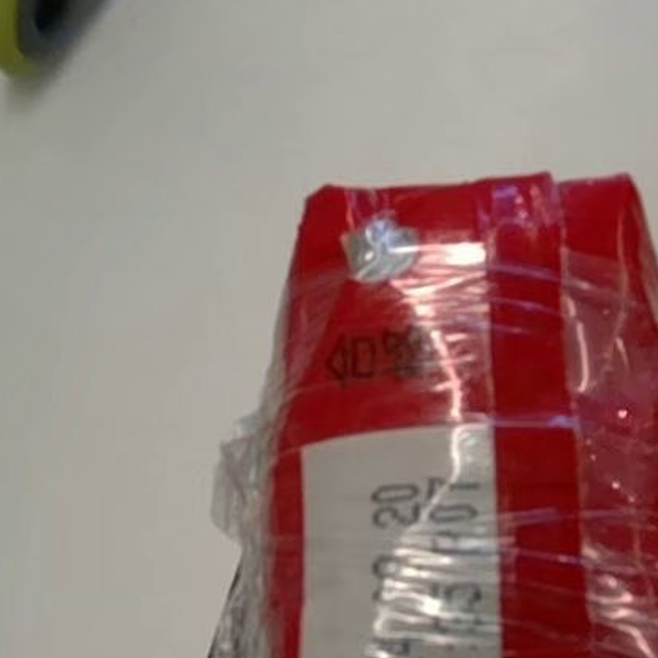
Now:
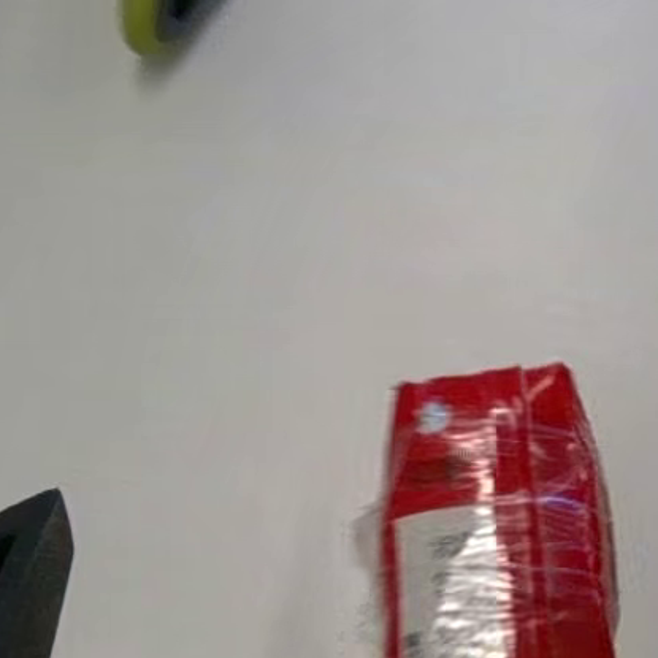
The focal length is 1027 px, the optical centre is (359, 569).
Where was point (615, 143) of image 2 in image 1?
[531, 142]
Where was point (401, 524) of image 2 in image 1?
moved
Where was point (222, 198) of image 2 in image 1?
[101, 224]
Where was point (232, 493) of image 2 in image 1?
[116, 557]
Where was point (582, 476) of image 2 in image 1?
moved
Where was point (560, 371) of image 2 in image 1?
moved
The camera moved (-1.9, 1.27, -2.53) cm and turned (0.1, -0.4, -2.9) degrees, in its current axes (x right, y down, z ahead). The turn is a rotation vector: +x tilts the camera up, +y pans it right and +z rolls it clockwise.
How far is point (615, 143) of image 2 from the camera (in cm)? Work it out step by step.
Same point in image 1: (531, 142)
Lens distortion: small
With the camera's turn undone = (531, 142) rotated by (-0.1, 0.4, 2.9) degrees = (560, 153)
Shift in x = 560 − 615 = -55 px
Pixels from centre = 560 − 359 = 201 px
Depth = (focal length × move right − pixels from centre × move ahead) / shift = (1027 × (-1.9) − 201 × (-2.53)) / (-55) = (-1951.3 − (-508.53)) / (-55) = -1442.77 / (-55) = 26.2 cm
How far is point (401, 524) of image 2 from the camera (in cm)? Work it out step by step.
Same point in image 1: it moved, so can't triangulate
Depth ≈ 13.5 cm
